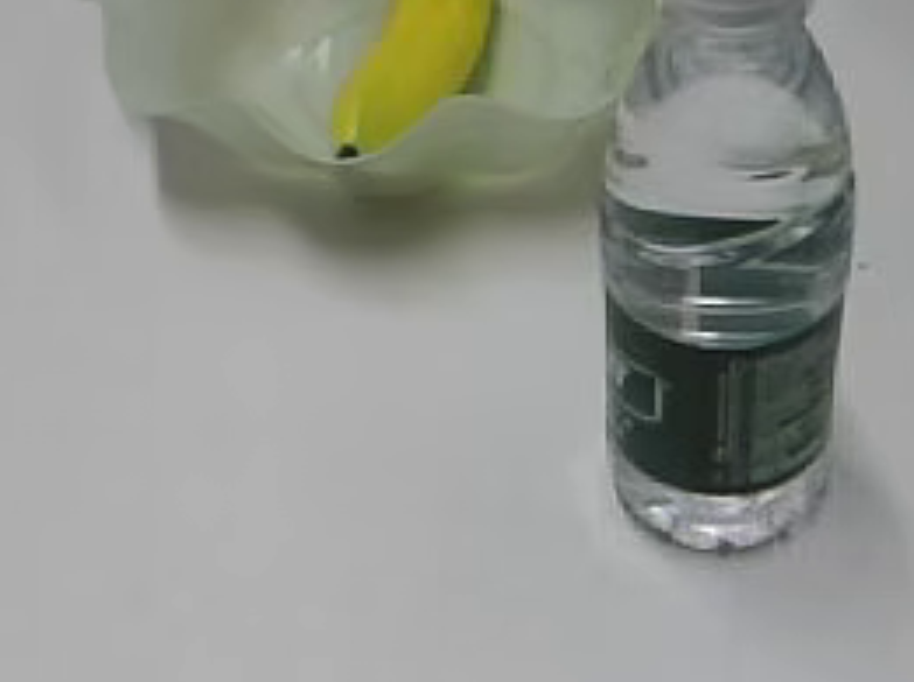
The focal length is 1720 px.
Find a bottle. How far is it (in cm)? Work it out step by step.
Position in the image: (726, 225)
Opposite edges: (600, 215), (852, 215)
Apparent size = 852 - 600 = 252 px
Physical size ≈ 5.6 cm
Depth = focal length * physical size / apparent size = 1720 * 5.6 / 252 = 38.2 cm
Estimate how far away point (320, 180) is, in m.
0.540
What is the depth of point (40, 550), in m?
0.462
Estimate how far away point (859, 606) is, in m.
0.438
